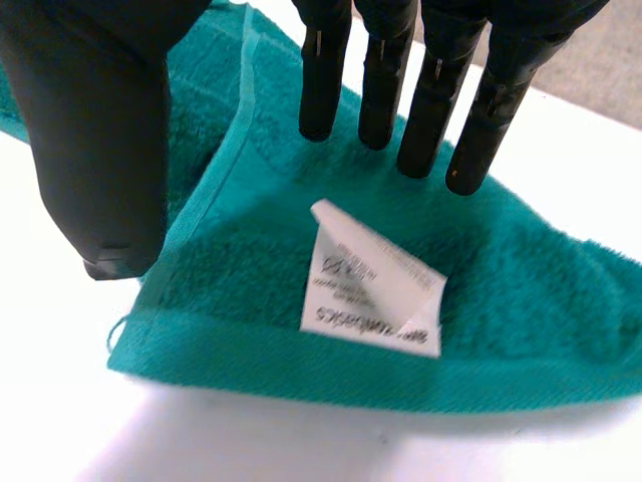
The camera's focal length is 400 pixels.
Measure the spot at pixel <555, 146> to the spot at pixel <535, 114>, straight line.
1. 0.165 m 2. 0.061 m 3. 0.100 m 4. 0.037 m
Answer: 3
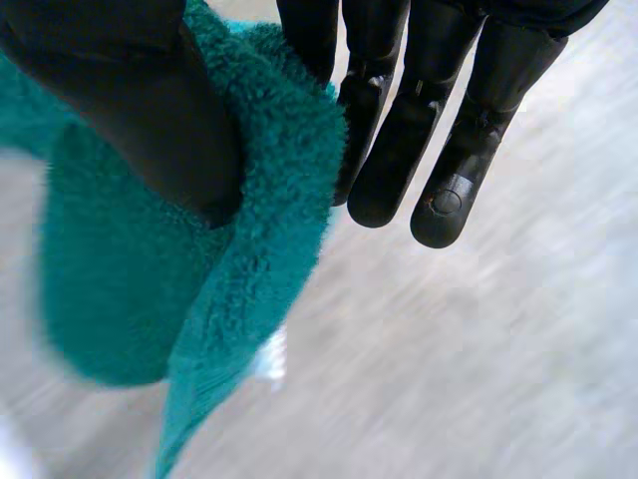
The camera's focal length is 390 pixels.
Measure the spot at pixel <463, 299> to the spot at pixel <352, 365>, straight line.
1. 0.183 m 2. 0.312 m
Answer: 1
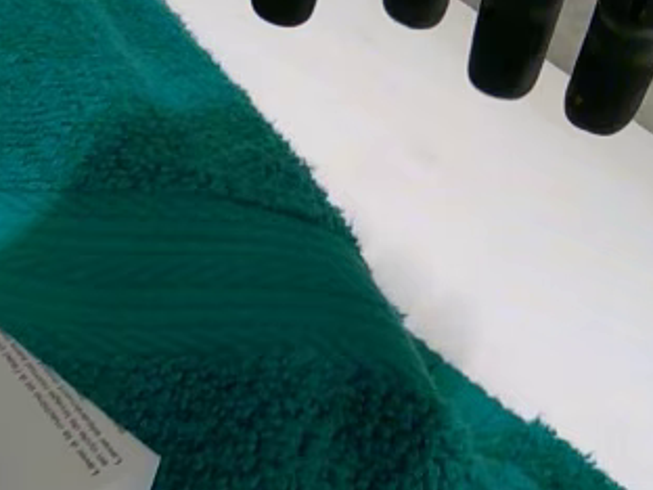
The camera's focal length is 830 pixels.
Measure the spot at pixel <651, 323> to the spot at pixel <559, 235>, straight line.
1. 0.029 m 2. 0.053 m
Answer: 2
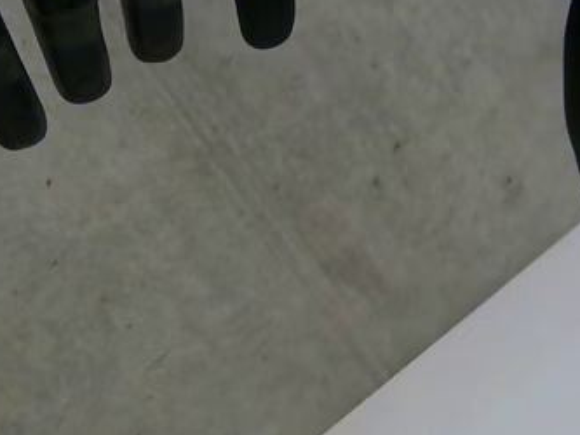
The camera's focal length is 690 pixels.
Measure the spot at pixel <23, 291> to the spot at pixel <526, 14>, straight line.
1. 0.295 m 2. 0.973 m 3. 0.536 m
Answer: 3
